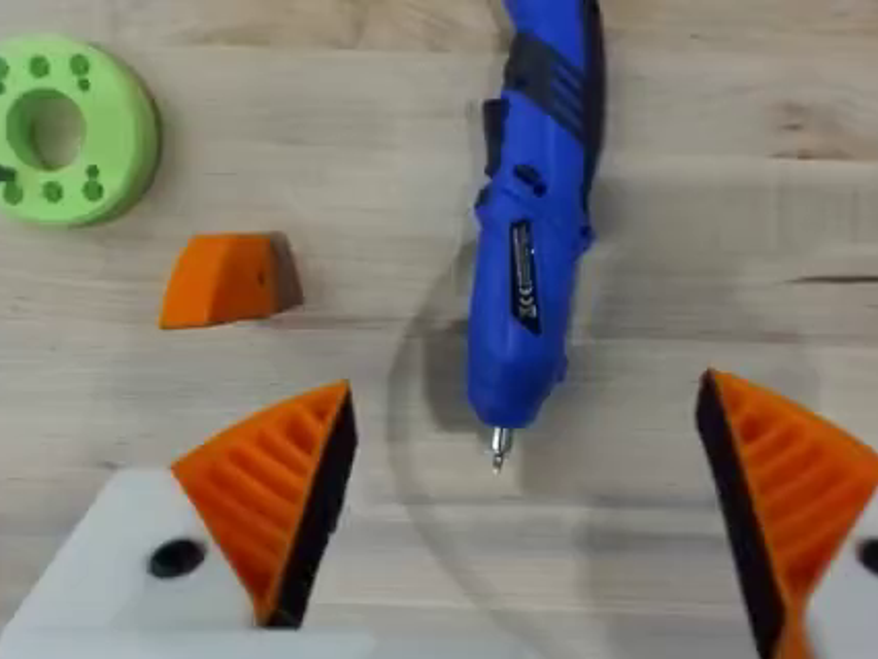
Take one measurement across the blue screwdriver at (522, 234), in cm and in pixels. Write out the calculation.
True span ≈ 5.2 cm
Edge pixels: (481, 232), (592, 239)
Apparent span = √((592 - 481)² + (239 - 232)²) = 111 px
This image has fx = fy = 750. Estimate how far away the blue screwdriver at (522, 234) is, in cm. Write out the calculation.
Depth = focal length · true span / apparent span = 750 · 5.2 / 111 = 35.1 cm
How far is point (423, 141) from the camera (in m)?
0.371
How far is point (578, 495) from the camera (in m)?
0.391
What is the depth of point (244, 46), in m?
0.367
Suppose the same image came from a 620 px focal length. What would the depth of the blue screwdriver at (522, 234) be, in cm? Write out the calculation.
Depth = focal length · true span / apparent span = 620 · 5.2 / 111 = 29.0 cm
